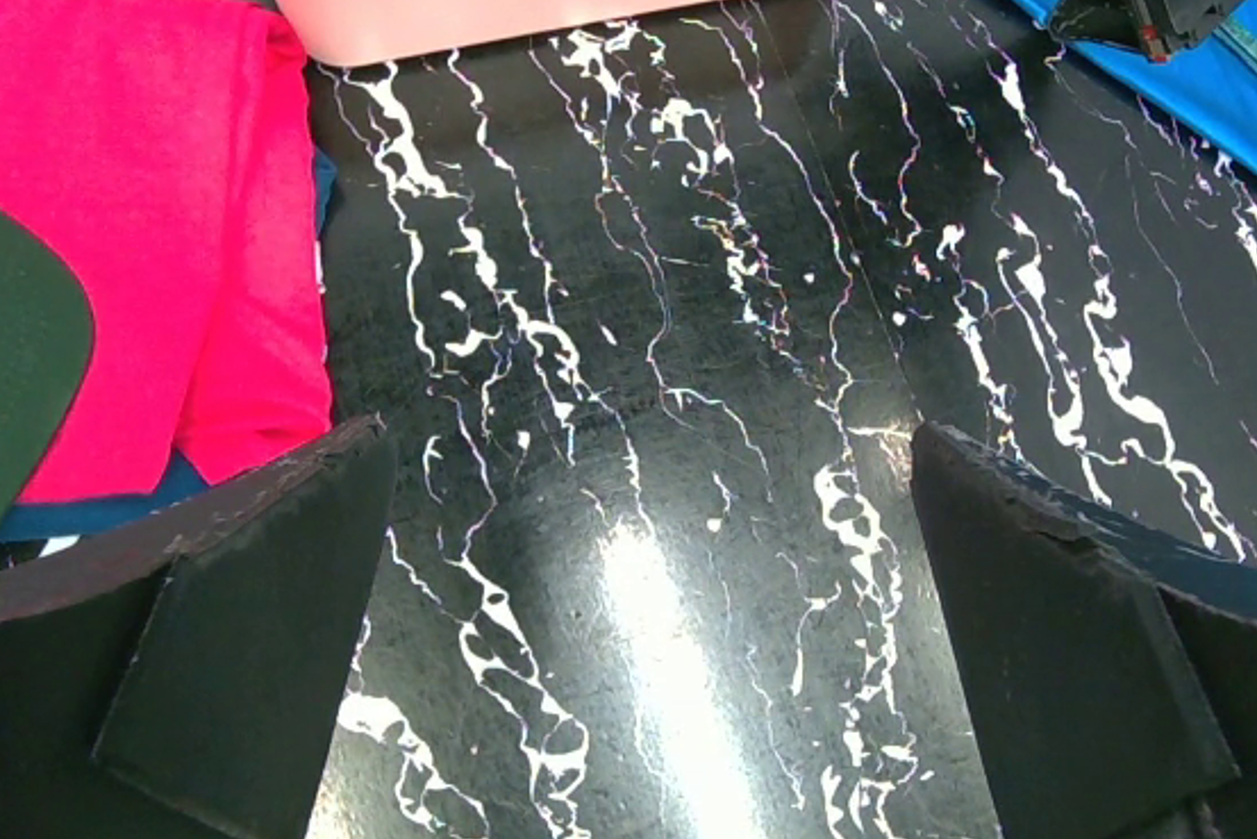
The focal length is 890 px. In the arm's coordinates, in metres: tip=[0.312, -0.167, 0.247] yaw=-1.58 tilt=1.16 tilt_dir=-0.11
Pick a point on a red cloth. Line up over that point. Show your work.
Red cloth: at (146, 210)
Spot straight below the gripper: (537, 529)
Gap right in the picture ≈ -0.157 m
Gap up in the picture ≈ 0.114 m
Picture right, in the arm's axes = (cos(yaw), sin(yaw)) = (cos(-1.58), sin(-1.58)) = (-0.009, -1.000)
Picture up, in the arm's axes = (-sin(yaw), cos(yaw)) = (1.000, -0.009)
Move = gap right × picture right + gap up × picture up = -0.157 × (-0.009, -1.000) + 0.114 × (1.000, -0.009) = (0.115, 0.156) m
Target = tip + move = (0.312, -0.167) + (0.115, 0.156) = (0.427, -0.011) m
Distance to move = √(0.115² + 0.156²) = 0.194 m
Lined up before the move (within 0.02 m)? 0.194 ≥ 0.02, so no
